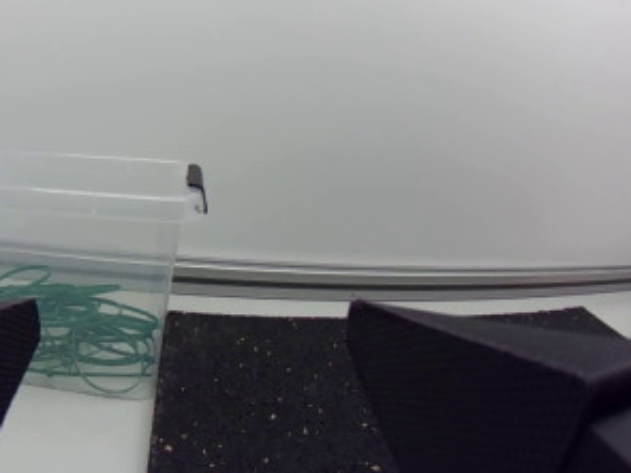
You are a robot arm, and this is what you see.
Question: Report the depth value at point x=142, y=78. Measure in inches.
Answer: 21.8in

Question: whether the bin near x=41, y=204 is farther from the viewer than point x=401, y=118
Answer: no

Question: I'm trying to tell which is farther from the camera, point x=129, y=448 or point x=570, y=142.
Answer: point x=570, y=142

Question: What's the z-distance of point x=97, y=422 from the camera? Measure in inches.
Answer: 12.7in

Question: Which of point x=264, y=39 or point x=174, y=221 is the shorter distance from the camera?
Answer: point x=174, y=221

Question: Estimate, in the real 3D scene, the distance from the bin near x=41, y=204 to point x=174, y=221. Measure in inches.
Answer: 3.6in

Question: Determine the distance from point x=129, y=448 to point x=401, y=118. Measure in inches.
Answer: 20.8in

